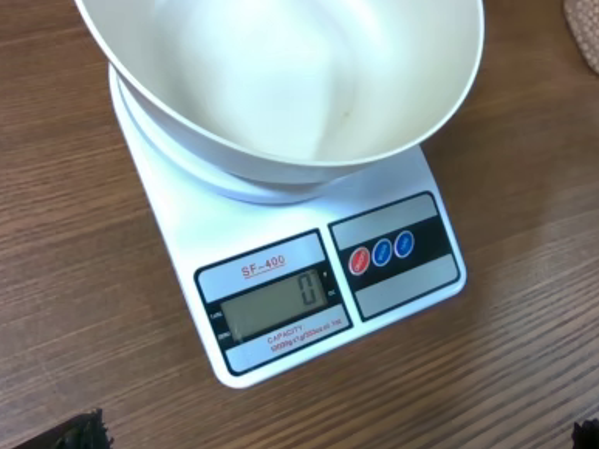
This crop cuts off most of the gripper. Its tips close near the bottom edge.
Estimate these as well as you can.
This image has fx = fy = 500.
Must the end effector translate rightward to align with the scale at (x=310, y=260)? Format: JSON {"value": false}
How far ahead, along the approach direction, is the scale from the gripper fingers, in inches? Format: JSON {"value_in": 6.5}
